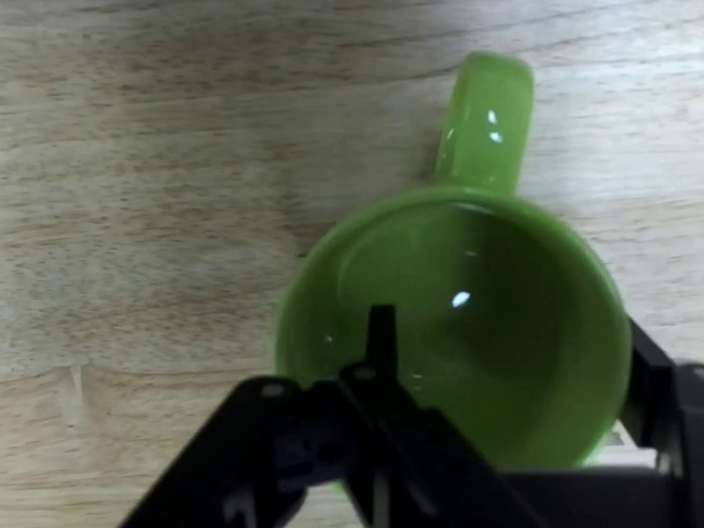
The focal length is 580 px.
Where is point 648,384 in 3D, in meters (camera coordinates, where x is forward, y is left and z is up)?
(0.128, -0.067, -0.027)

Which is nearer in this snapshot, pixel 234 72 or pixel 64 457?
pixel 234 72

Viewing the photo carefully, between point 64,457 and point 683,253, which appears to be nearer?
point 683,253

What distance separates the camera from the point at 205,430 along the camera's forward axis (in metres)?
0.11

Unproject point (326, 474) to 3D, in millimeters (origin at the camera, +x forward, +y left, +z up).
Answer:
(119, 5, -43)

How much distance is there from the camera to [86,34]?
225 millimetres

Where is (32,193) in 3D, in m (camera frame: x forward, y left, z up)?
(0.238, 0.125, 0.027)

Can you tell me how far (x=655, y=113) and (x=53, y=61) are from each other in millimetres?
225

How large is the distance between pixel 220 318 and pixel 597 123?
0.17m

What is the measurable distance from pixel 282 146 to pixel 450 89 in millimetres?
67

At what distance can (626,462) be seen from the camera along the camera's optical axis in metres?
0.24

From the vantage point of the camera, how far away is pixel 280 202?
0.754ft

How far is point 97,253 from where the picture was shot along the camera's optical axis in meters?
0.24

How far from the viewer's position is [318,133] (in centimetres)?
22.4

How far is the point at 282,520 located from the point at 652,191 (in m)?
0.18

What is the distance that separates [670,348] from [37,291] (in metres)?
0.26

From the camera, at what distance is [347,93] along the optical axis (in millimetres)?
220

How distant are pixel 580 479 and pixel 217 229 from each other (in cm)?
17.5

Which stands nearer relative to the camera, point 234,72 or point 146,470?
point 234,72

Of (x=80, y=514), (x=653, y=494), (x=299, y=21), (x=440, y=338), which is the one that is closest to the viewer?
(x=653, y=494)

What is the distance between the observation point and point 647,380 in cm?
12.9

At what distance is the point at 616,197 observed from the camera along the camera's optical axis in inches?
8.56

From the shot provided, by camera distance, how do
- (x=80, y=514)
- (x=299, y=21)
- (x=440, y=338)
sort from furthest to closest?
(x=80, y=514) > (x=299, y=21) > (x=440, y=338)
